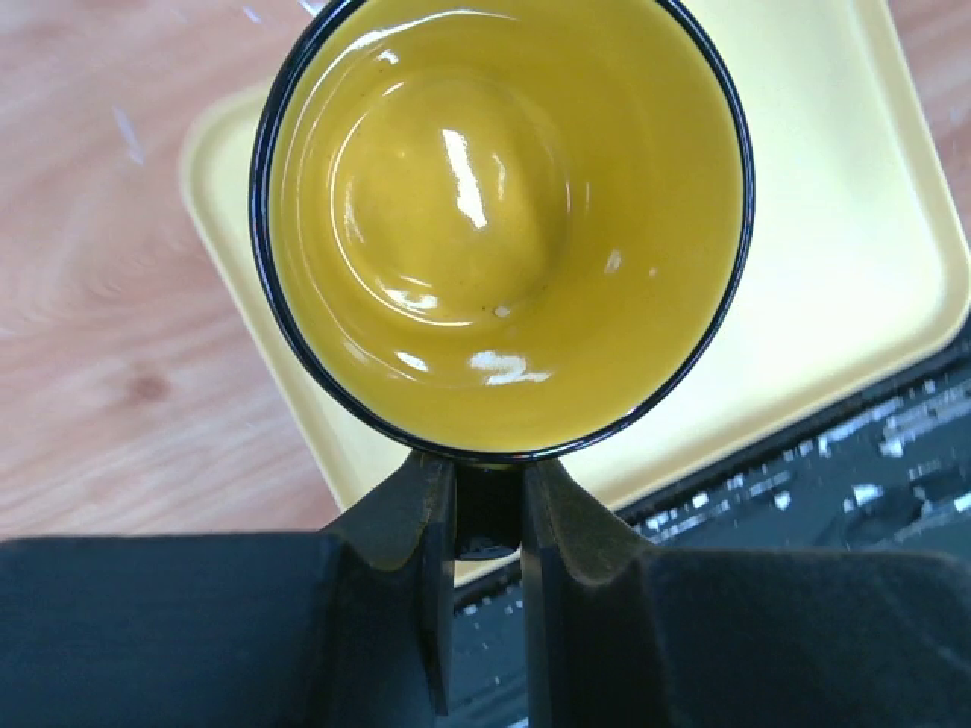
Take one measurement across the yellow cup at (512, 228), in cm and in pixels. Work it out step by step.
Actual size ≈ 8.1 cm
Opposite edges: (269, 228), (739, 228)
Size in the image = 739 − 269 = 470 px
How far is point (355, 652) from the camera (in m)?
0.05
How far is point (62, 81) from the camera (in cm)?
23.8
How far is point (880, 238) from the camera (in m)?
0.28
